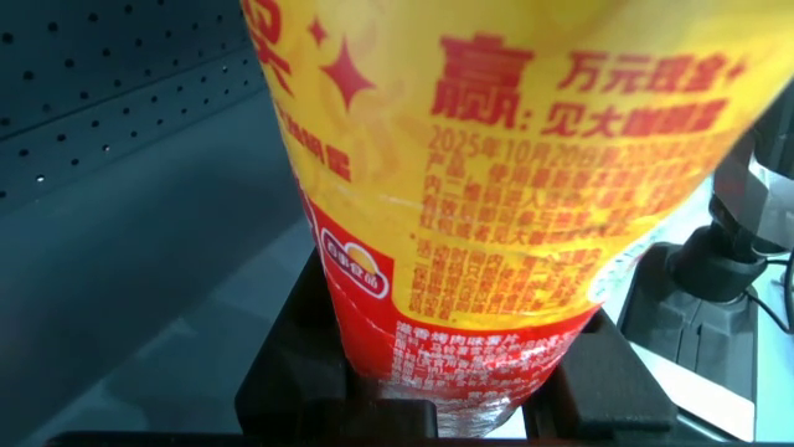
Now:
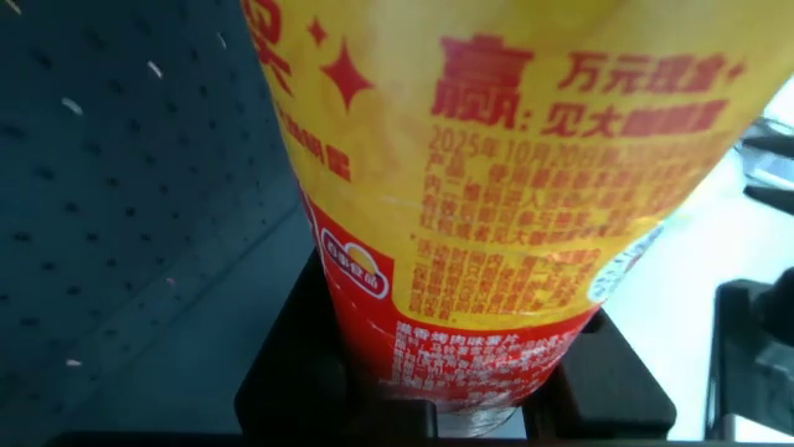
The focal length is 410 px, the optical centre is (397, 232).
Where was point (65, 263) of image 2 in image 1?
[26, 43]
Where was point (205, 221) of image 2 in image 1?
[169, 64]
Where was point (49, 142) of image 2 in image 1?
out of view
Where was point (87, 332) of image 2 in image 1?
[42, 126]
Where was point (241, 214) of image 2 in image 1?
[205, 73]
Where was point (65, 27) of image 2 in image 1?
out of view
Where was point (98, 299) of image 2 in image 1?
[56, 97]
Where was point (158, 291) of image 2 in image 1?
[115, 116]
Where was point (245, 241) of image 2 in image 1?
[206, 104]
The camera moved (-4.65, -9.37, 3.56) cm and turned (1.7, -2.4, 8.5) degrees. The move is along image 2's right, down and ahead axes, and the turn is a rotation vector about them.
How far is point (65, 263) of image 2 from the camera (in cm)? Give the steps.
In image 1: (26, 43)
Lens distortion: small
Without the rotation = (26, 43) rotated by (-1.7, 2.4, -8.5) degrees = (38, 117)
Disparity in y = 117 - 263 = -146 px
Pixels from centre = 117 - 232 = -115 px
Depth = (focal length * move down - pixels from centre * move ahead) / disparity = (410 * (-9.37) - (-115) * 3.56) / (-146) = (-3841.7 - (-409.4)) / (-146) = -3432.3 / (-146) = 23.5 cm
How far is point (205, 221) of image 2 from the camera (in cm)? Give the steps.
In image 1: (169, 64)
Lens distortion: small
Without the rotation = (169, 64) rotated by (-1.7, 2.4, -8.5) degrees = (173, 115)
Disparity in y = 115 - 221 = -106 px
Pixels from centre = 115 - 232 = -117 px
Depth = (focal length * move down - pixels from centre * move ahead) / disparity = (410 * (-9.37) - (-117) * 3.56) / (-106) = (-3841.7 - (-416.52)) / (-106) = -3425.18 / (-106) = 32.3 cm
